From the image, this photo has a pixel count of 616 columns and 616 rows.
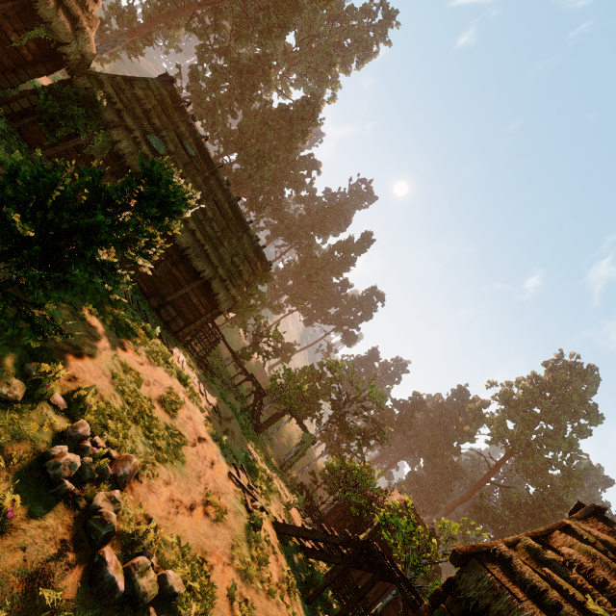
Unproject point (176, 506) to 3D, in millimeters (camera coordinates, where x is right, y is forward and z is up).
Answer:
(-2666, 6250, -4033)

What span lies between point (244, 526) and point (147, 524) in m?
3.45

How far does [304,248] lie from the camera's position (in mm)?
59156

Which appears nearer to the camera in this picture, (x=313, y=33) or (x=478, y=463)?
(x=313, y=33)

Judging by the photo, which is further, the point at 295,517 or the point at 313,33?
the point at 313,33

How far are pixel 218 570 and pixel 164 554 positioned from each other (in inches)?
61.0

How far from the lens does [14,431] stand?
423 centimetres

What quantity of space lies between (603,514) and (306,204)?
6226cm

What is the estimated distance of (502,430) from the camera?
49469 mm

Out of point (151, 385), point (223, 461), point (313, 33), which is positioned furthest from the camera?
point (313, 33)

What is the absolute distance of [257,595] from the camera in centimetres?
633

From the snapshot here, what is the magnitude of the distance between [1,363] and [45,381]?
61 centimetres

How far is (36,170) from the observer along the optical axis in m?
2.92

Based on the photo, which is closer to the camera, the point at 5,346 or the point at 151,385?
the point at 5,346

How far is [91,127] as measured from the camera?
542 inches

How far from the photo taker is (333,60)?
50.7 metres

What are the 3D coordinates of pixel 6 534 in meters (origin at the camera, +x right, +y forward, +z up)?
(-3.32, 3.39, -2.50)

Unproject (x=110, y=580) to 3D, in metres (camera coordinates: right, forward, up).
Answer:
(-2.49, 3.88, -3.44)

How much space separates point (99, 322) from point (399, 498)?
903 inches

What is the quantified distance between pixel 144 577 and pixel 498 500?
8616cm

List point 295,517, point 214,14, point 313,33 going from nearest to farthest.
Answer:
point 295,517, point 214,14, point 313,33

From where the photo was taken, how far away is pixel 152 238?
18.2ft

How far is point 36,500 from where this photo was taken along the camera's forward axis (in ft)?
12.8
